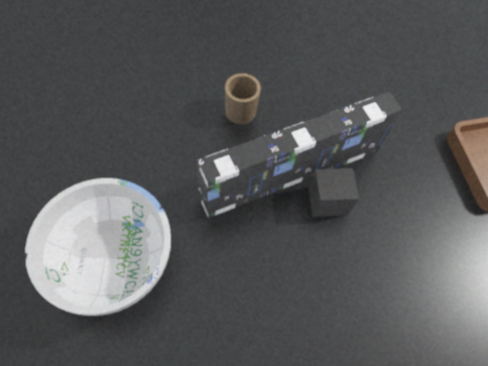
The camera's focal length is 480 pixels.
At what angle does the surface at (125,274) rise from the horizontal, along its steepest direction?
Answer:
~0 deg
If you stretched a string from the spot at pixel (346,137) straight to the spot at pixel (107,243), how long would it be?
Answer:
~21.8 cm
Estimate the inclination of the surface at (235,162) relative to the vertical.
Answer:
~90 deg
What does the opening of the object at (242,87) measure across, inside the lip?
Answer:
~2.7 cm
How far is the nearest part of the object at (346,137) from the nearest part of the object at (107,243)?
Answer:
~3.6 cm
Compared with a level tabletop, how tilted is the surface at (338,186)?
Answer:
~0 deg
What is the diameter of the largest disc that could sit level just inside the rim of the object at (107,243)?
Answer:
~9.6 cm
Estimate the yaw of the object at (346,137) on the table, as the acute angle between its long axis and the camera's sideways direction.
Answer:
~24 deg
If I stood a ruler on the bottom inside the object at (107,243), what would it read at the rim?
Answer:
~4.3 cm
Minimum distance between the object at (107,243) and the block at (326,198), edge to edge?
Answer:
~12.5 cm
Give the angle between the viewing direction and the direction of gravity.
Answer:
~26 deg
